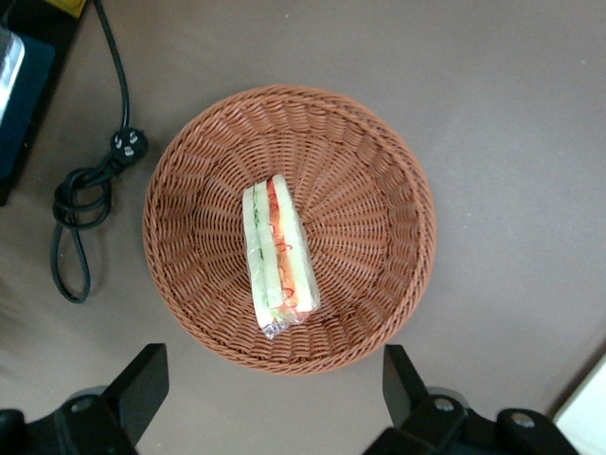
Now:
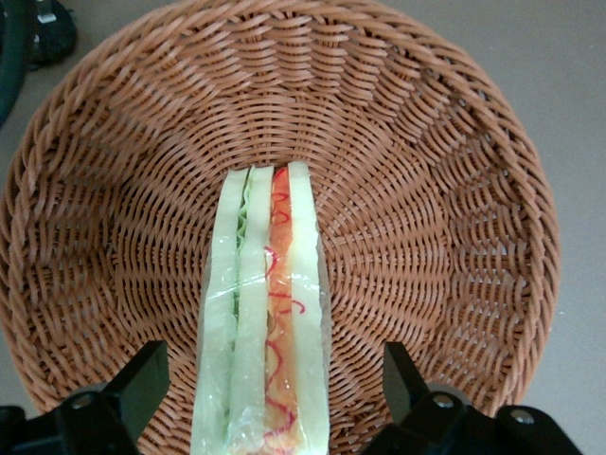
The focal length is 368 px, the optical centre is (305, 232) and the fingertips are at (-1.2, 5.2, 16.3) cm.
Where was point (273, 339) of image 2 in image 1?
[280, 263]
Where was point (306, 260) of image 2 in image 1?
[289, 225]
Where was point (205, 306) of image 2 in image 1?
[247, 258]
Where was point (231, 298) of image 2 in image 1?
[258, 251]
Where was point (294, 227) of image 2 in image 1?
[280, 210]
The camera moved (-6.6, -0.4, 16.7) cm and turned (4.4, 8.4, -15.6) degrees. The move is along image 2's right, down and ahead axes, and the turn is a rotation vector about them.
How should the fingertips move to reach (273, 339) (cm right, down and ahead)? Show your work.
Same point in image 1: (280, 263)
Lens distortion: small
With the camera's turn undone = (280, 263) rotated by (-4.4, -8.4, 15.6) degrees = (213, 277)
Disparity in y = 277 − 339 = -62 px
Pixels from centre = 277 − 232 = 45 px
Depth = (focal length × move down − pixels from centre × move ahead) / disparity = (368 × (-0.4) − 45 × 16.7) / (-62) = (-147.2 − 751.5) / (-62) = -898.7 / (-62) = 14.5 cm
Right of the camera = (x − centre x) × depth / focal length = (273 − 305) × 14.5 / 368 = -1.3 cm
Down from the camera = (y − centre y) × depth / focal length = (339 − 232) × 14.5 / 368 = 4.2 cm
Offset = (right, down, depth) − fingertips = (-1.3, 4.2, 14.5) − (-1.2, 5.2, 16.3) = (-0.1, -1.0, -1.8) cm
Between the fingers? maybe
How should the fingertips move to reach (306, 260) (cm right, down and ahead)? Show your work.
Same point in image 1: (289, 225)
Lens distortion: small
With the camera's turn undone = (289, 225) rotated by (-4.4, -8.4, 15.6) degrees = (233, 242)
Disparity in x = 233 − 306 = -73 px
Pixels from centre = 233 − 305 = -72 px
Depth = (focal length × move right − pixels from centre × move ahead) / disparity = (368 × (-6.6) − (-72) × 16.7) / (-73) = (-2428.8 − (-1202.4)) / (-73) = -1226.4 / (-73) = 16.8 cm
Right of the camera = (x − centre x) × depth / focal length = (306 − 305) × 16.8 / 368 = 0.0 cm
Down from the camera = (y − centre y) × depth / focal length = (260 − 232) × 16.8 / 368 = 1.3 cm
Offset = (right, down, depth) − fingertips = (0.0, 1.3, 16.8) − (-1.2, 5.2, 16.3) = (1.2, -3.9, 0.5) cm
Between the fingers? no
